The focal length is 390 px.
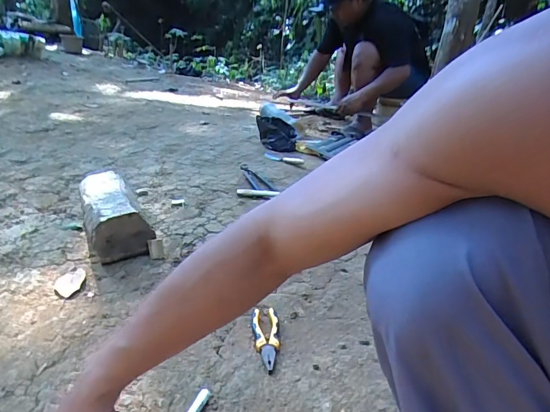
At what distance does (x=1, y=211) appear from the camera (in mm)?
1138

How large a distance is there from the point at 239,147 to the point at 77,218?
2.651 feet

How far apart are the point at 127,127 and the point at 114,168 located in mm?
537

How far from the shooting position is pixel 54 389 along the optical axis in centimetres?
60.7

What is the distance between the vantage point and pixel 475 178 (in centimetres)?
20.8

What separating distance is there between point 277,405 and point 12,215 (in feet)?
3.121

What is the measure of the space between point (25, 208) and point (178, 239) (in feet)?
1.700

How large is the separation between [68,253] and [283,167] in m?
0.844

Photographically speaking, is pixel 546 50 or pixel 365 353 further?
pixel 365 353

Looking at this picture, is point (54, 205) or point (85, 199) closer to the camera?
point (85, 199)

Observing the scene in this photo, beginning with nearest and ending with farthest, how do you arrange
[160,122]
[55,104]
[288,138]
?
[288,138] < [160,122] < [55,104]

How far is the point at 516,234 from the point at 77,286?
0.843m

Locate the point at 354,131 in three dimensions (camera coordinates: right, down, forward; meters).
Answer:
(0.408, -0.380, 2.015)

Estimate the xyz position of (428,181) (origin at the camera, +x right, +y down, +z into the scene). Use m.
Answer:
(0.087, -0.014, 0.223)

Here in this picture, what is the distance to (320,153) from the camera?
172.4 cm

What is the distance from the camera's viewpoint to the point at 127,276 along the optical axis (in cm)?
87.1

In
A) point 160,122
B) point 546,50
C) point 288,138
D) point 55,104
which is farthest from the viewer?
point 55,104

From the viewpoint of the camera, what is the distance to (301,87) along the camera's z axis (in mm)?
2332

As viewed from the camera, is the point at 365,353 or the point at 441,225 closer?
the point at 441,225

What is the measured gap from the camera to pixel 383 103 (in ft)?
7.090

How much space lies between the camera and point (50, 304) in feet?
2.595

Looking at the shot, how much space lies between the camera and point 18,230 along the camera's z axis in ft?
3.417

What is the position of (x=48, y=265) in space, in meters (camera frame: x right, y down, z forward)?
(-0.520, 0.137, 0.901)
